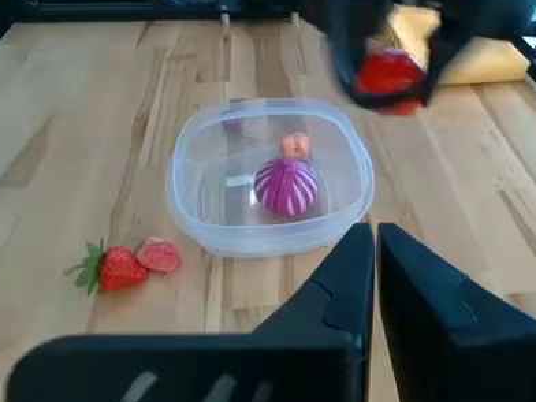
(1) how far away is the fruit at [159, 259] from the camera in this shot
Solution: 352 millimetres
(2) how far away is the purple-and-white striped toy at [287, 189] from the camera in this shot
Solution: 389 millimetres
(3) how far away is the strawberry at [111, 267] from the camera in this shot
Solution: 332 millimetres
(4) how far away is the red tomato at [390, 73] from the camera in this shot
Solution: 297 millimetres
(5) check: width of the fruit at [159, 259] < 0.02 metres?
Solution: no
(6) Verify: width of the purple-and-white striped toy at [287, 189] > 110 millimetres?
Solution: no
